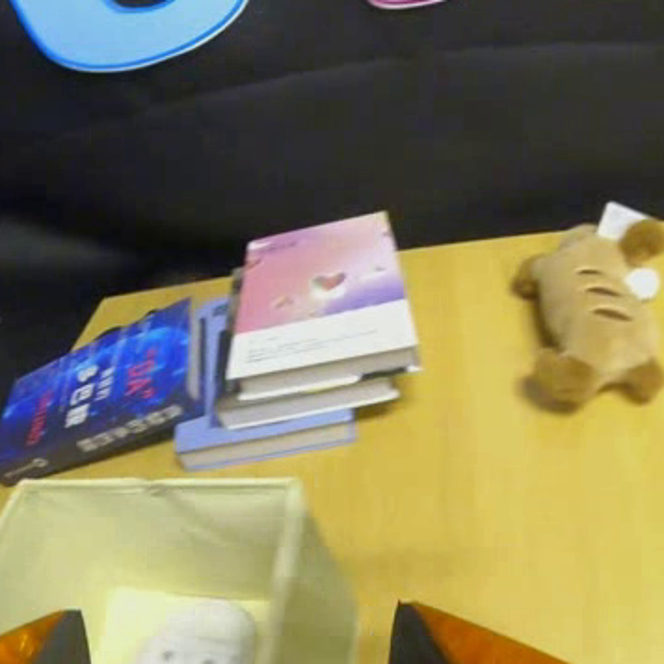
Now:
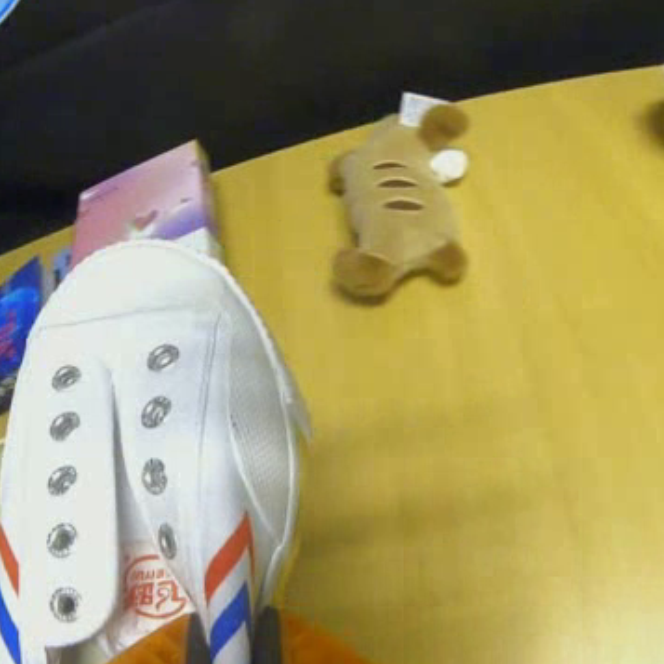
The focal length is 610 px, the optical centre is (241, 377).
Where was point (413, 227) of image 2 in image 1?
[621, 338]
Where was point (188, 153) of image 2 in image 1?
[379, 223]
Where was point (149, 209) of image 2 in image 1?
[336, 271]
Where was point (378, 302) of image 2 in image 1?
[571, 410]
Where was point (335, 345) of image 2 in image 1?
[523, 449]
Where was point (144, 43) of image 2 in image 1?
[350, 99]
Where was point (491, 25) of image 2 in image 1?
out of view
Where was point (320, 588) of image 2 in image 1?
out of view
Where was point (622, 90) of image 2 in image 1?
out of view
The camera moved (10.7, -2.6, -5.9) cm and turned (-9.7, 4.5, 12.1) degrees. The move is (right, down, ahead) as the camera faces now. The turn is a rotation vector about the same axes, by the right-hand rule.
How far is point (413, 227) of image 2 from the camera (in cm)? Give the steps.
In image 1: (621, 338)
Lens distortion: too large to triangulate
Depth ~ 49.7 cm
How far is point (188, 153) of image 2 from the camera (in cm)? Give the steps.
In image 1: (379, 223)
Lens distortion: too large to triangulate
Depth ~ 66.1 cm
